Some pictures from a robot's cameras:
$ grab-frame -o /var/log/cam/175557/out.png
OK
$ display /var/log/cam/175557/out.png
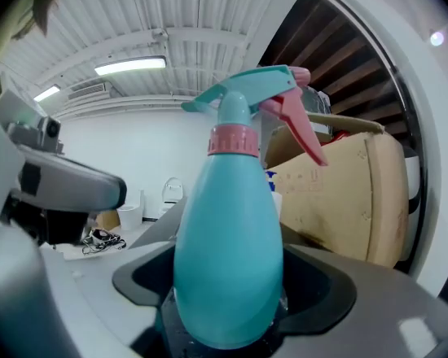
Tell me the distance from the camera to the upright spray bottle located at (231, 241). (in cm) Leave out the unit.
6.0

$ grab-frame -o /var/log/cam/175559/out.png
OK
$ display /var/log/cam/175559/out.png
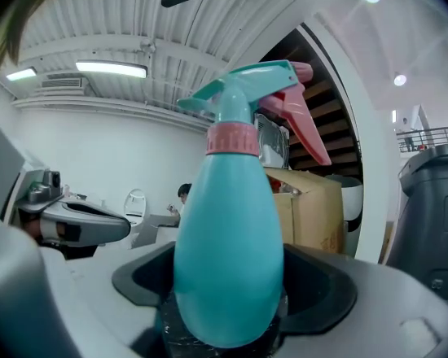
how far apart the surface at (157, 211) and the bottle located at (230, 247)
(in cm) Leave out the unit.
265.4

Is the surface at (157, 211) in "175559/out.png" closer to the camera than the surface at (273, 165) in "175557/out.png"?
No

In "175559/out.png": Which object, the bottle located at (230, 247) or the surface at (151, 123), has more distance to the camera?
surface at (151, 123)

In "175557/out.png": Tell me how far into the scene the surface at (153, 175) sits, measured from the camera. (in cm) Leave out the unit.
235.8

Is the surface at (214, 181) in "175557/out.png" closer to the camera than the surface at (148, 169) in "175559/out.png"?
Yes

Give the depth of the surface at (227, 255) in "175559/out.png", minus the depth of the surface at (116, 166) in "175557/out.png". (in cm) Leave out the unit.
-215.4

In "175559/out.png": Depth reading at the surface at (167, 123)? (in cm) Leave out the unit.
251.6

